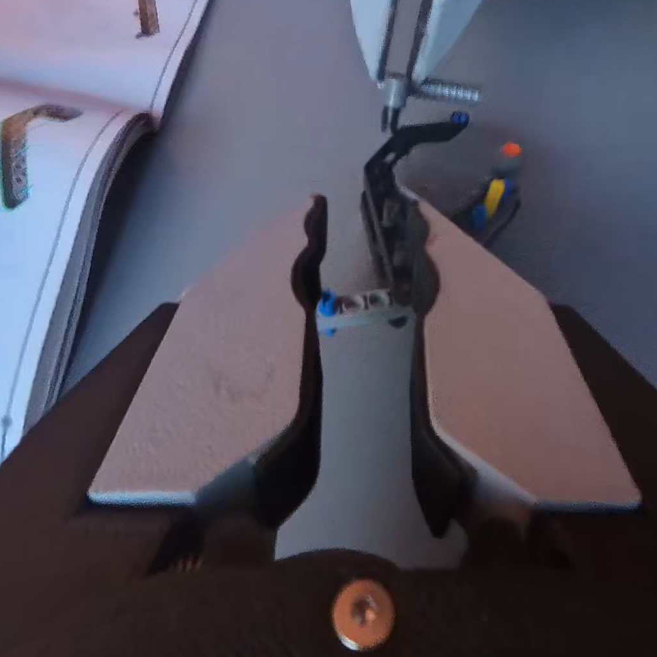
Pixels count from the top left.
**What's farther from the viewpoint: the point at (x=357, y=184) or the point at (x=59, y=257)?**
The point at (x=357, y=184)

**Along the viewing direction, how far away is the point at (x=646, y=559)?**
About 6.0 cm

**Which is closest to the camera between the point at (x=244, y=280) and the point at (x=268, y=57)?**
The point at (x=244, y=280)

**How far is the point at (x=325, y=141) from me, looking through this camera?**
About 21.6 cm

**Let me know whether the point at (x=287, y=441) is farther from the camera than 10 cm. Write 1 for yes and 0 for no.**
0

**Please estimate how far the point at (x=244, y=280) lies from the point at (x=357, y=184).**
About 12.5 cm

**what is distance between the point at (x=325, y=141) and the point at (x=59, y=257)**
About 11.2 cm

**Can you estimate how far the point at (x=268, y=57) is from the point at (x=287, y=441)?**
About 20.9 cm

